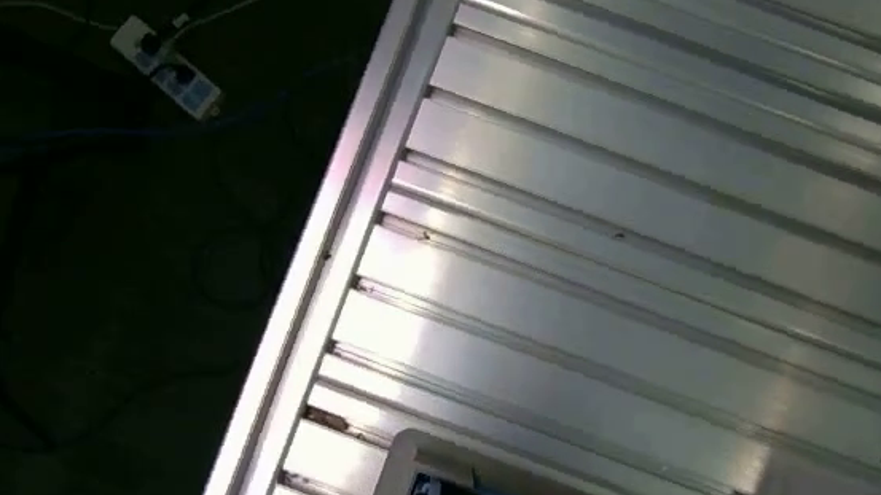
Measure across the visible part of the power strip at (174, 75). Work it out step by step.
Physical size ≈ 25.3 cm
Endpoints: (120, 27), (217, 113)
Apparent size = sqrt((217 - 120)^2 + (113 - 27)^2) = 130 px
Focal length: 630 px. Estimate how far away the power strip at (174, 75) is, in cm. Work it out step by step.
Distance = focal length * physical size / apparent size = 630 * 25.3 / 130 = 122.6 cm
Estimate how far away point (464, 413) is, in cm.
36.4
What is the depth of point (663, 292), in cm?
36.5
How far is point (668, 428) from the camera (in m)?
0.36
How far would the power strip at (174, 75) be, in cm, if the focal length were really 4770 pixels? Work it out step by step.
Distance = focal length * physical size / apparent size = 4770 * 25.3 / 130 = 928.3 cm
